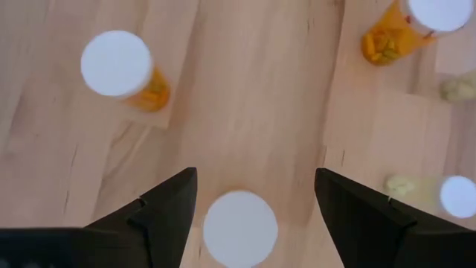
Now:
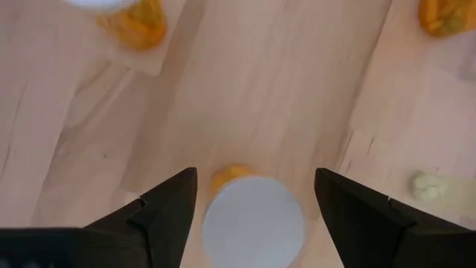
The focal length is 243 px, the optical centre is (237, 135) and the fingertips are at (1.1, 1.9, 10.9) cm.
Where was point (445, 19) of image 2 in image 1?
[383, 52]
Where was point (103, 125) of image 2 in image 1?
[131, 168]
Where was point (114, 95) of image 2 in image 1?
[137, 146]
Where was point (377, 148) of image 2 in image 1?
[349, 159]
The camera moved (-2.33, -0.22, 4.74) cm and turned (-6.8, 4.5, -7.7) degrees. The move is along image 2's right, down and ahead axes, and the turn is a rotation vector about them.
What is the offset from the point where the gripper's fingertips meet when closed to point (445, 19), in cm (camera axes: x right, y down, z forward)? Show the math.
In image 1: (383, 52)
Lens distortion: small
Without the rotation = (383, 52) rotated by (6.8, -4.5, 7.7) degrees = (375, 42)
Shift in x = 375 - 445 = -70 px
Pixels from centre = 375 - 237 = 138 px
Depth = (focal length × move right - pixels from centre × move ahead) / shift = (243 × (-2.33) - 138 × 4.74) / (-70) = (-566.19 - 654.12) / (-70) = -1220.31 / (-70) = 17.4 cm
Right of the camera ≈ 15.1 cm
Down from the camera ≈ -8.4 cm
From the fingertips = (right, down, depth) - fingertips = (15.1, -8.4, 17.4) - (1.1, 1.9, 10.9) = (14.0, -10.3, 6.5) cm
Between the fingers? no
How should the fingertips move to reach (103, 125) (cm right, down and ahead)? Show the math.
In image 1: (131, 168)
Lens distortion: small
Without the rotation = (131, 168) rotated by (6.8, -4.5, 7.7) degrees = (106, 124)
Shift in x = 106 - 103 = 3 px, too small to triangulate
Depth ≈ 15.5 cm
Right of the camera = (x - centre x) × depth / focal length = (103 - 237) × 15.5 / 243 = -8.5 cm
Down from the camera = (y - centre y) × depth / focal length = (125 - 135) × 15.5 / 243 = -0.6 cm
From the fingertips = (right, down, depth) - fingertips = (-8.5, -0.6, 15.5) - (1.1, 1.9, 10.9) = (-9.6, -2.5, 4.6) cm
Between the fingers? no
